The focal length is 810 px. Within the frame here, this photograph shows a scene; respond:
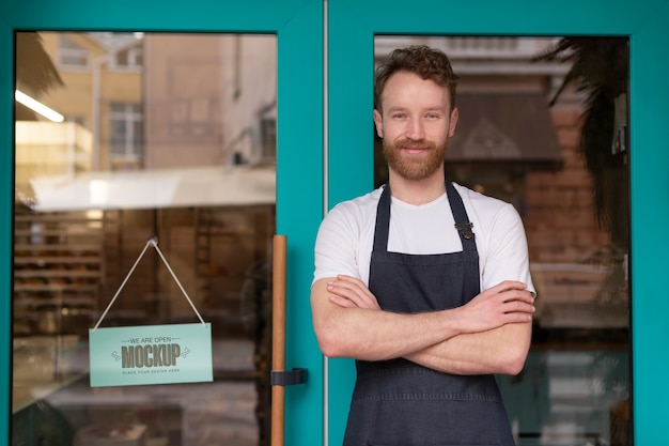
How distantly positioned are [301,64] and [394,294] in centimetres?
77

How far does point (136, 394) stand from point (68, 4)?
8.66 ft

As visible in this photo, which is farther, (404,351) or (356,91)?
(356,91)

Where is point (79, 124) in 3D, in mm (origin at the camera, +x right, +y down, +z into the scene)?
(-1759, -679, 5621)

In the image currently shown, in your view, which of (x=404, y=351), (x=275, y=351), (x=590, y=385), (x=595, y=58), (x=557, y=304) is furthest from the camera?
(x=557, y=304)

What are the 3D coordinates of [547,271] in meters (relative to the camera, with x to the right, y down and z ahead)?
(1.92, 0.43, 7.32)

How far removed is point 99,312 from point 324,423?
926mm

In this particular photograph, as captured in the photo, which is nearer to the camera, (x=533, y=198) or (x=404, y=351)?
(x=404, y=351)

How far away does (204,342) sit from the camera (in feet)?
7.29

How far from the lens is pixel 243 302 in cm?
701

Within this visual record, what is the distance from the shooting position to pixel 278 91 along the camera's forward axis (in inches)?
88.3

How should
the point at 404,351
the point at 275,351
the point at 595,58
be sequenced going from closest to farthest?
the point at 404,351 < the point at 275,351 < the point at 595,58

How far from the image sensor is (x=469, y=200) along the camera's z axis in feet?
6.04

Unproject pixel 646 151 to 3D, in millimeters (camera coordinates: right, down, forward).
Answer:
(857, -197, 2240)

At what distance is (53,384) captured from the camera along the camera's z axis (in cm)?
347

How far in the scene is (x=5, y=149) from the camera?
219 cm

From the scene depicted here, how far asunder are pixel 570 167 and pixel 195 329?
584 cm

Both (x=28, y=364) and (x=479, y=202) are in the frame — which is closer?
(x=479, y=202)

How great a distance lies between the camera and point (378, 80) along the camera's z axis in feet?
6.04

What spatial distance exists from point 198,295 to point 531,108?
14.1 ft

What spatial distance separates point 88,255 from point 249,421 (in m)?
2.02

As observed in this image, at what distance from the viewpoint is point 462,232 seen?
179 centimetres

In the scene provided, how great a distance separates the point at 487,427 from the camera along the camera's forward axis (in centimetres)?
171
